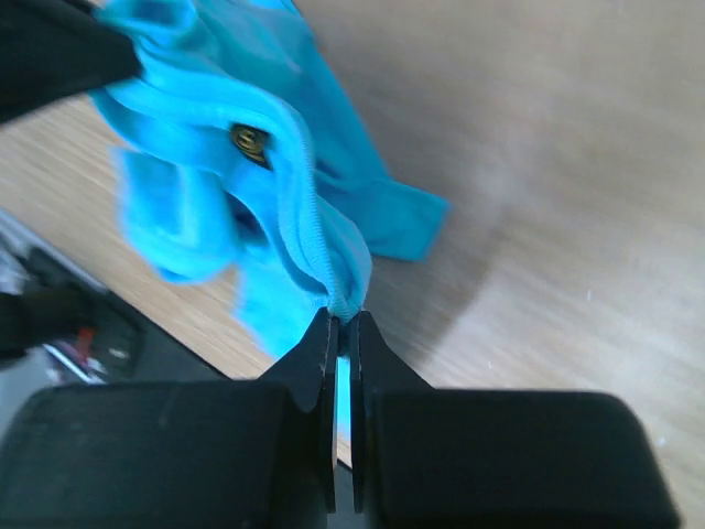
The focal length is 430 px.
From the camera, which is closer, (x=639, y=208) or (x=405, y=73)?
(x=639, y=208)

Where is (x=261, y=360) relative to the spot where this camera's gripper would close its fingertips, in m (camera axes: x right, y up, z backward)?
(-0.079, -0.067, -0.231)

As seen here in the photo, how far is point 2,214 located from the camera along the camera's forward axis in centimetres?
49.8

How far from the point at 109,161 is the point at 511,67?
1.201 ft

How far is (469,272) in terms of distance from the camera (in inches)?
11.45

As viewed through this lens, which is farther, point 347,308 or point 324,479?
point 347,308

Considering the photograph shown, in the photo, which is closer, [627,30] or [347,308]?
[347,308]

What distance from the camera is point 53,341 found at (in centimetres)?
43.6

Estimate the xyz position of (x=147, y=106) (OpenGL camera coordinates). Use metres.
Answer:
(-0.075, 0.057, -0.156)

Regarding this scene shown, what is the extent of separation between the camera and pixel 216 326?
1.298ft

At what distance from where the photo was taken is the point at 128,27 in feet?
0.475

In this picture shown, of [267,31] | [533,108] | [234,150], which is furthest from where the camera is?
[533,108]

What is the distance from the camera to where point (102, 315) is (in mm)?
445

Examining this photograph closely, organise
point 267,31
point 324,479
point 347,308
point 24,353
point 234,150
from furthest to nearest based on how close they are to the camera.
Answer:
point 24,353, point 267,31, point 234,150, point 347,308, point 324,479

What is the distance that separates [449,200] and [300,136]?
0.167 metres

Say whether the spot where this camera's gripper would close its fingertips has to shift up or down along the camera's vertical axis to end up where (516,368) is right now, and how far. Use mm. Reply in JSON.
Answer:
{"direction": "down", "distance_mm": 53}

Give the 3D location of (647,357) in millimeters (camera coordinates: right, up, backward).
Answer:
(176, -56, -257)

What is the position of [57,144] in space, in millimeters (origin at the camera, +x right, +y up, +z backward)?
(-304, 122, -438)

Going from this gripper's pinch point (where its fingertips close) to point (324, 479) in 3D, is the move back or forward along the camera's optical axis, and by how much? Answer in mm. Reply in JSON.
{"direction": "back", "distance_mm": 80}

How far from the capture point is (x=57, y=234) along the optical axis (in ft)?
1.529

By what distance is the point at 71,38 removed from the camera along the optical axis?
133mm

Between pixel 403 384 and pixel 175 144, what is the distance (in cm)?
13.8

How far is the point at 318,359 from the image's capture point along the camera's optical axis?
95 mm

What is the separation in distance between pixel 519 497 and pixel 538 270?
10.43 inches

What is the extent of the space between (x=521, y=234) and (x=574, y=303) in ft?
0.177

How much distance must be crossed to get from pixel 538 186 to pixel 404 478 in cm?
26.3

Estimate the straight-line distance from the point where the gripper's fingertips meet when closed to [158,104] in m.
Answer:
0.102
